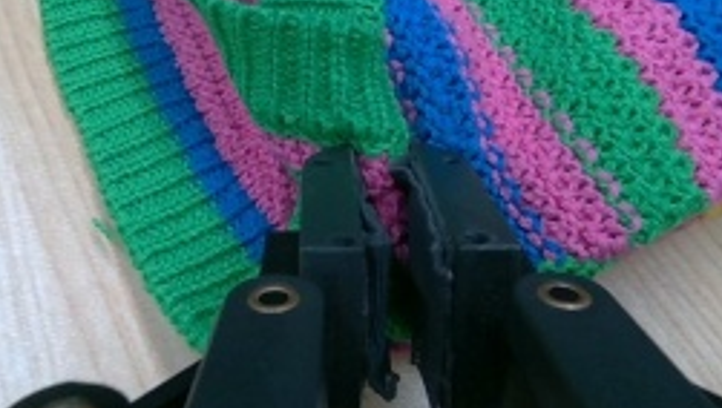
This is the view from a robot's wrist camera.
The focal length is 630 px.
What's the range from the camera to the hem near (320, 61) (mm)? Roughly is fine.
98 mm, roughly.
how far is the spot at pixel (392, 380) from the spot at pixel (251, 242) in real life
(Unit: mm) Roughly is fine.
Just about 30 mm.
Find the depth of the spot at pixel (251, 242). (Unit: mm) Roughly is fine.
96 mm.
